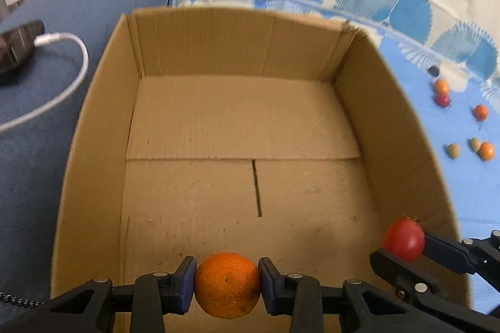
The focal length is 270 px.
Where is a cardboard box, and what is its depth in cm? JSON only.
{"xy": [255, 134], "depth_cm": 29.3}
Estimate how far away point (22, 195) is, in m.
0.151
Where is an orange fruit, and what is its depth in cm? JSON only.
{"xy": [227, 288], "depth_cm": 12.2}
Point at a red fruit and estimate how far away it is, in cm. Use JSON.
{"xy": [404, 239], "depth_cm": 14.0}
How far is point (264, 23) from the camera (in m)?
0.255
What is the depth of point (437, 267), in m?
0.171
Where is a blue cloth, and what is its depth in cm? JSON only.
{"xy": [2, 185], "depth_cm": 13.7}
